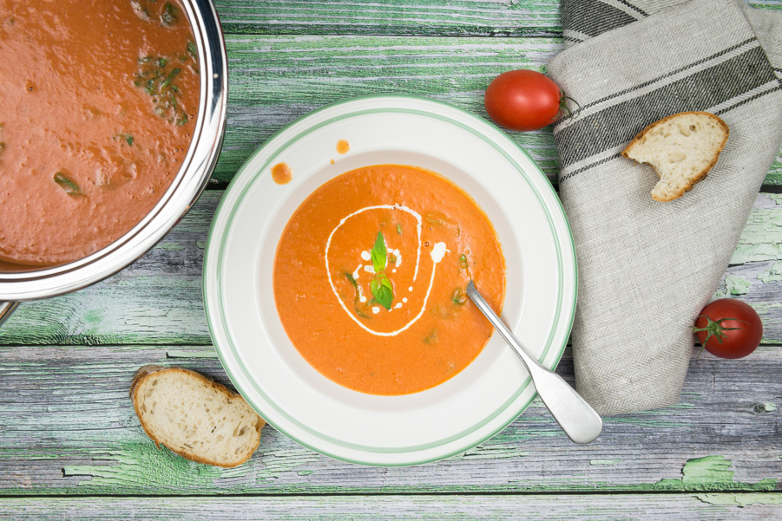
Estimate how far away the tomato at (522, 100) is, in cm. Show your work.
Opposite edges: (484, 99), (560, 99)
Actual span ≈ 5.1 cm
Apparent span = 560 - 484 = 76 px
Focal length ≈ 950 px
Distance from the camera = focal length × actual span / apparent span = 950 × 5.1 / 76 = 63.8 cm
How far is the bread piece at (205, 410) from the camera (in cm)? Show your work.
Opposite edges: (130, 389), (260, 439)
Actual span ≈ 9.4 cm
Apparent span = √((260 - 130)² + (439 - 389)²) = 139 px
Distance from the camera = focal length × actual span / apparent span = 950 × 9.4 / 139 = 64.2 cm
